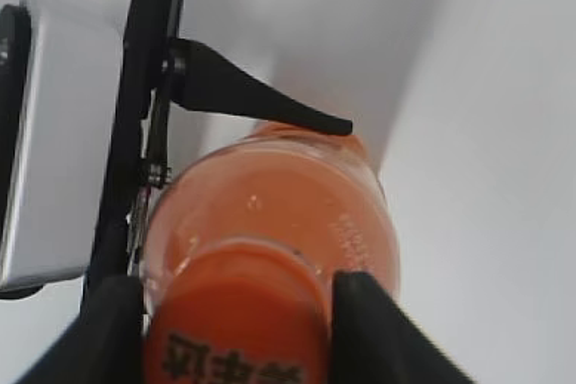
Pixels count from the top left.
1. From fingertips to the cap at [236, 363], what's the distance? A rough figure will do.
0.01 m
